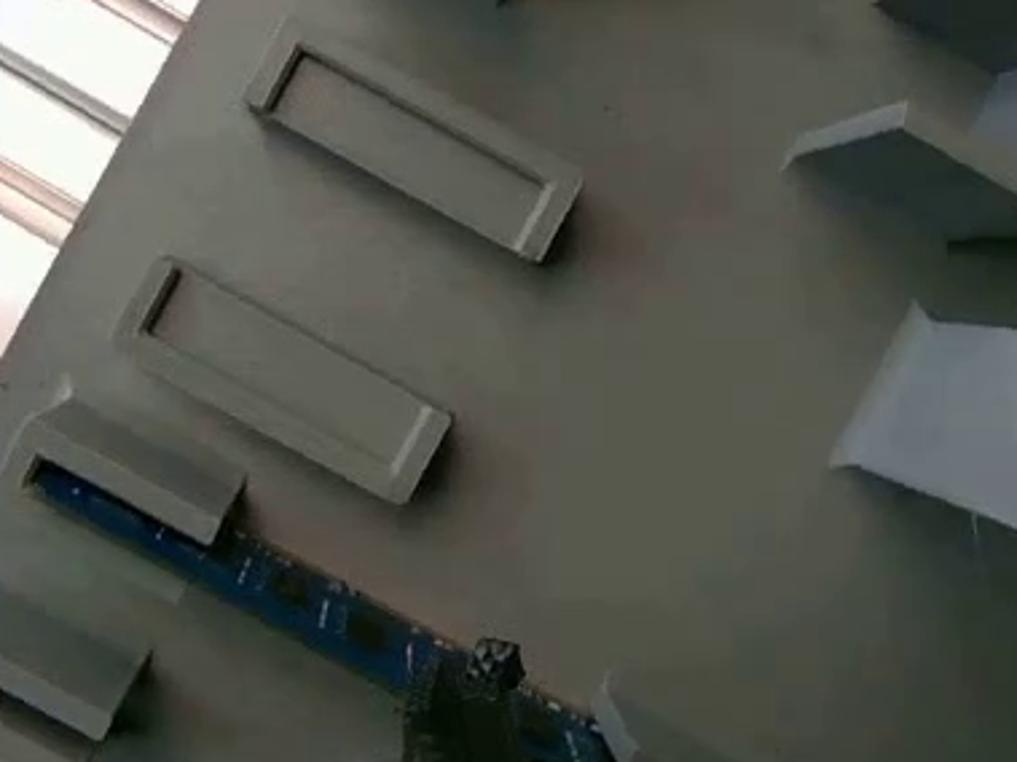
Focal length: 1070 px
Query: Quick one: depth of the grey slot block located at (326, 92)? Tell me briefly.
Result: About 18.1cm.
Query: Would the grey slot block located at (326, 92) make it through a 0.7cm-wide passage?
Result: Nope
